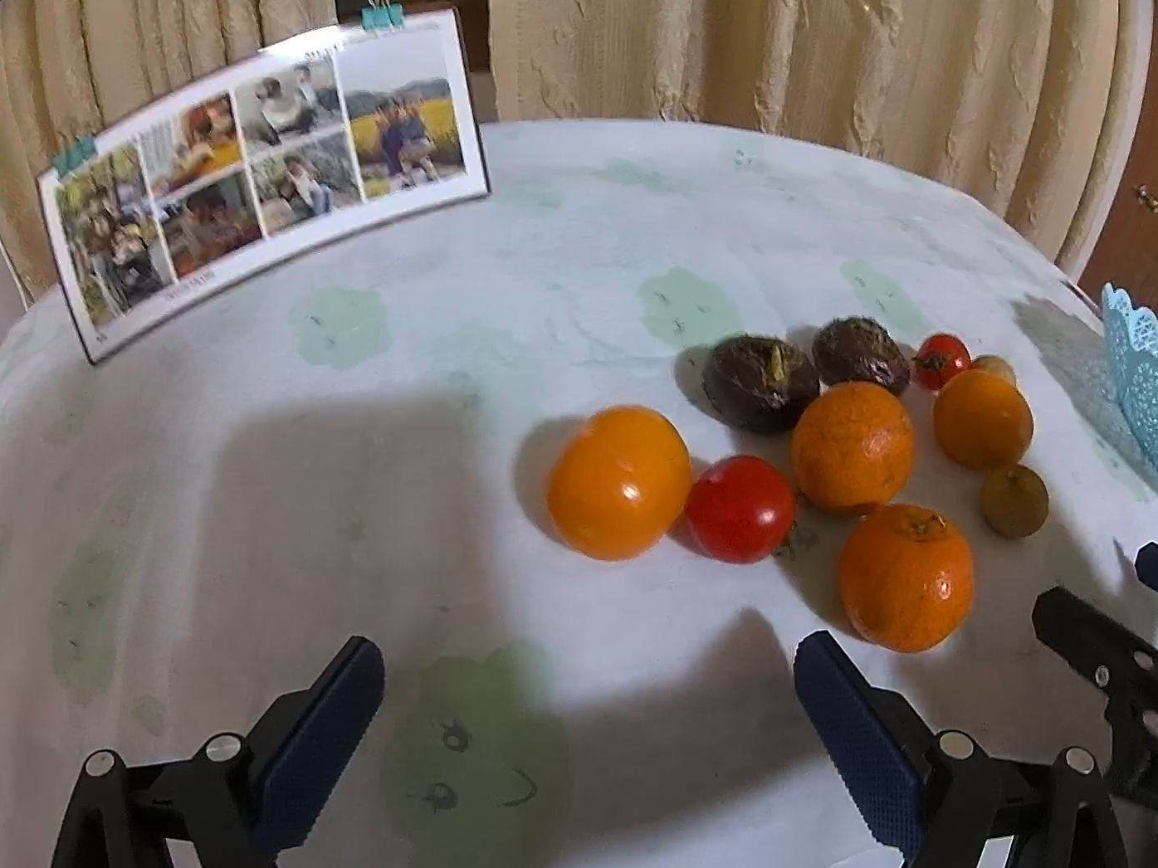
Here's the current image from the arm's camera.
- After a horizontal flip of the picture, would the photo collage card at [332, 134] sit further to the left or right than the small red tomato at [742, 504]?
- right
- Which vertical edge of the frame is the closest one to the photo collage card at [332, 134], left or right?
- left
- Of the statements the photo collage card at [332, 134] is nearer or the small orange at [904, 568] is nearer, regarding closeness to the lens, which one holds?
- the small orange is nearer
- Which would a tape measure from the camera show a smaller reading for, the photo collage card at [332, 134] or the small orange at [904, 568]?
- the small orange
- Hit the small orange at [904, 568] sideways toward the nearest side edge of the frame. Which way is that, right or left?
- right
